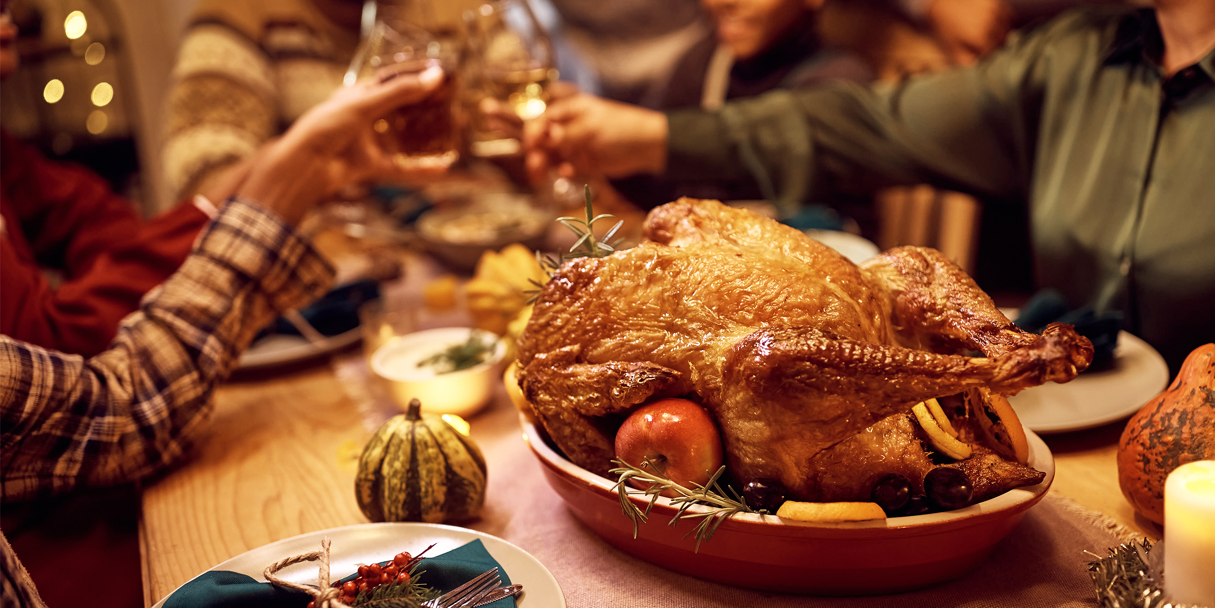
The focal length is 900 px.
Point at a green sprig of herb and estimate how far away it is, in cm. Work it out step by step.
Pixel: (681, 501)
Opposite edges: (616, 484), (770, 514)
Span in pixels = sqrt((770 - 616)**2 + (514 - 484)**2) = 157 px
True span ~ 9.2 cm
Distance = focal length * true span / span in pixels = 900 * 9.2 / 157 = 52.7 cm
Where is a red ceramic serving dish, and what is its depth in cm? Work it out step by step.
Pixel: (802, 541)
Opposite edges: (576, 516), (1003, 538)
Span in pixels = sqrt((1003 - 576)**2 + (538 - 516)**2) = 428 px
True span ~ 25.0 cm
Distance = focal length * true span / span in pixels = 900 * 25.0 / 428 = 52.6 cm
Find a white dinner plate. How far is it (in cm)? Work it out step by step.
Pixel: (1096, 392)
Opposite edges: (1021, 421), (1167, 365)
Span in pixels = sqrt((1167 - 1021)**2 + (421 - 365)**2) = 156 px
True span ~ 12.8 cm
Distance = focal length * true span / span in pixels = 900 * 12.8 / 156 = 73.8 cm
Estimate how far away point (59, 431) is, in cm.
66.6
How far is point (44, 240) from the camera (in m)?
1.10
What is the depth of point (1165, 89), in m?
0.86
